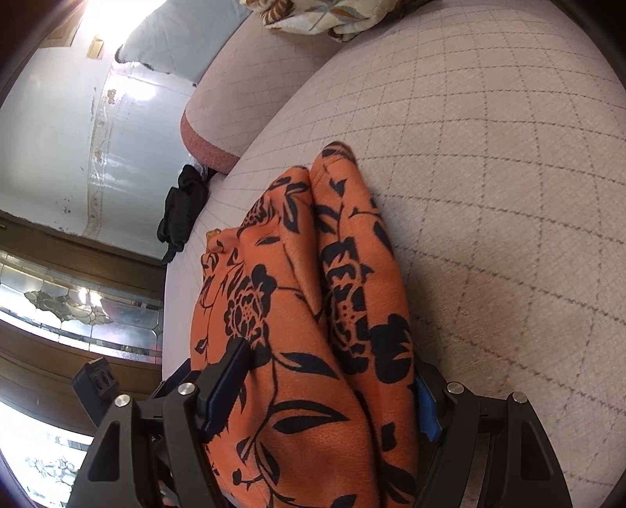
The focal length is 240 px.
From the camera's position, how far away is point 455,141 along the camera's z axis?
0.118 metres

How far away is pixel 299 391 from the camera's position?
88mm

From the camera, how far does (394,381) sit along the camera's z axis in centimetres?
7.9

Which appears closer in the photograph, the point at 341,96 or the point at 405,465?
the point at 405,465

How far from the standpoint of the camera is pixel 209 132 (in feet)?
1.524

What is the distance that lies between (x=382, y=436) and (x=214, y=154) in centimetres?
63.9

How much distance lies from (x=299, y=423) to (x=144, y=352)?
1.212 m

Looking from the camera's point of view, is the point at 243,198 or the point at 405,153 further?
the point at 243,198

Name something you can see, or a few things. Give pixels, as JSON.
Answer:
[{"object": "wooden glass door", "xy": [78, 305]}]

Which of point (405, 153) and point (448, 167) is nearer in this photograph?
point (448, 167)

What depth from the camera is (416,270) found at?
0.408 ft

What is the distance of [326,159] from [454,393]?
14.0cm

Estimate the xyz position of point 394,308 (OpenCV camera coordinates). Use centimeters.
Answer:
(3.1, 1.3, 9.2)

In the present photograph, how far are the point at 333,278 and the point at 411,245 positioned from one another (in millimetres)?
52

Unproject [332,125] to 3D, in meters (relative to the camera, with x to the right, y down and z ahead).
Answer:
(0.017, -0.164, 0.227)

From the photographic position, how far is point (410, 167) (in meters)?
0.142

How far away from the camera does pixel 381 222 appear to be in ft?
0.365

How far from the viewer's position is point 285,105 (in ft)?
1.316
